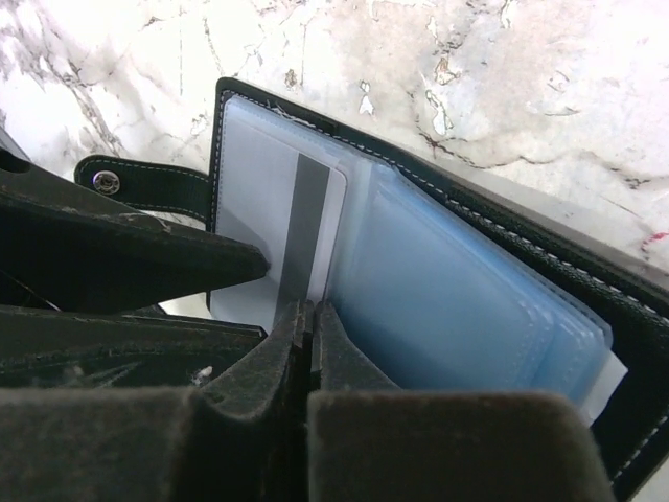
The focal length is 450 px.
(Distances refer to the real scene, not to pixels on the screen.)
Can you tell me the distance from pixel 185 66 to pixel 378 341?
0.429ft

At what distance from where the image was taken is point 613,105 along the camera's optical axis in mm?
84

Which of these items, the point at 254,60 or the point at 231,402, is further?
the point at 254,60

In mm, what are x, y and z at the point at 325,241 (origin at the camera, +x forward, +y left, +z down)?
(132, 3, -3)

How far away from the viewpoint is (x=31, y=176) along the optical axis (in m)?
0.126

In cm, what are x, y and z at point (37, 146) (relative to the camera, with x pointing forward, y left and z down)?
(33.9, 22.5, -7.9)

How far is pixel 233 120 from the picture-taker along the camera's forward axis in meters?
0.148

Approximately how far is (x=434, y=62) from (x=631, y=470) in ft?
0.311

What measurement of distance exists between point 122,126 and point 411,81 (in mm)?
173

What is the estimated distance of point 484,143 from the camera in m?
0.103

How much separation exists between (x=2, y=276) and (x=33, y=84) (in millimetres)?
234

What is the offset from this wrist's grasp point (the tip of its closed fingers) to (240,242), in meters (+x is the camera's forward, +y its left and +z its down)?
(0.012, 0.027, -0.023)

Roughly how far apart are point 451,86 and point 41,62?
0.294m

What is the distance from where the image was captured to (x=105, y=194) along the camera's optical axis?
174mm

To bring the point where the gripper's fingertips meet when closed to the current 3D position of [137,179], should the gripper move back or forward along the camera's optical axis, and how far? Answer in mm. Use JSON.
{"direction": "forward", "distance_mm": 26}

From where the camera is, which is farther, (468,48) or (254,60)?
(254,60)

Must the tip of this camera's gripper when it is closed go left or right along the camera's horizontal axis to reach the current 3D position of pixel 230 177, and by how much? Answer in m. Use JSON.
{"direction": "left", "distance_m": 0.030}

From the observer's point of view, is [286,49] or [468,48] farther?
[286,49]

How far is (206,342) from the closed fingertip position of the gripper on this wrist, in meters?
0.040

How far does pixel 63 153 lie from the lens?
30.2 cm

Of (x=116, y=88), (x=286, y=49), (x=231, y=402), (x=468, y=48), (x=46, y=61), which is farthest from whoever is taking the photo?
(x=46, y=61)

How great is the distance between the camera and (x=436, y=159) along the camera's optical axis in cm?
11.2

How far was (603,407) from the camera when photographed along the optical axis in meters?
0.086

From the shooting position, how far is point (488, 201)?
0.100 metres

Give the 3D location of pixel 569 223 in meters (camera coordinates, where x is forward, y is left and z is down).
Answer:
(0.094, -0.049, -0.006)

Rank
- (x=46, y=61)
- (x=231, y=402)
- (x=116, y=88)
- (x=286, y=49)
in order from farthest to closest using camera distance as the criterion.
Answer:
(x=46, y=61) → (x=116, y=88) → (x=286, y=49) → (x=231, y=402)

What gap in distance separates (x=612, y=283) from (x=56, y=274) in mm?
148
